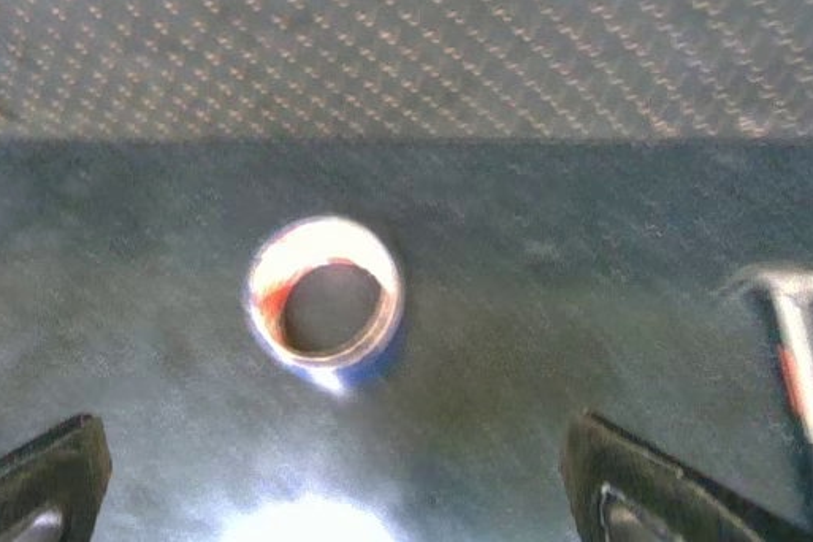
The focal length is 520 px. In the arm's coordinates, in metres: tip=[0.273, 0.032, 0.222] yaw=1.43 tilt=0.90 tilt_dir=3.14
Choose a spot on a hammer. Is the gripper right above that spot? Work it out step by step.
Hammer: pixel (797, 287)
Spot straight below the gripper: (398, 460)
Gap right in the picture: about 0.222 m
Gap up in the picture: about 0.093 m
Picture right, in the arm's axes = (cos(yaw), sin(yaw)) = (cos(1.43), sin(1.43)) = (0.140, 0.990)
Picture up, in the arm's axes = (-sin(yaw), cos(yaw)) = (-0.990, 0.140)
Move = gap right * picture right + gap up * picture up = 0.222 * (0.140, 0.990) + 0.093 * (-0.990, 0.140) = (-0.061, 0.233) m
New position = tip + move = (0.273, 0.032) + (-0.061, 0.233) = (0.212, 0.265) m
Distance to move = sqrt((-0.061)^2 + 0.233^2) = 0.241 m
Lined up (within 0.02 m)? 0.241 >= 0.02, so no
